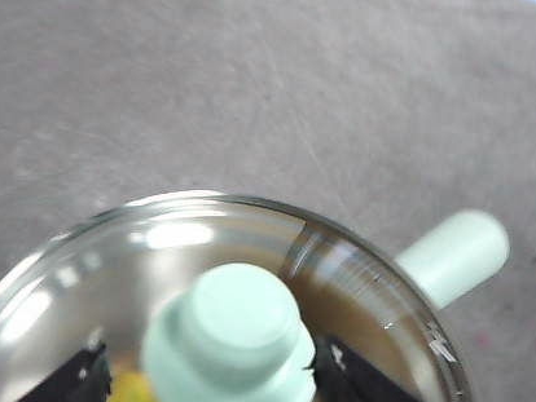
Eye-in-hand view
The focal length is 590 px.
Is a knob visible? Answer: Yep.
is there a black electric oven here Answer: Nope.
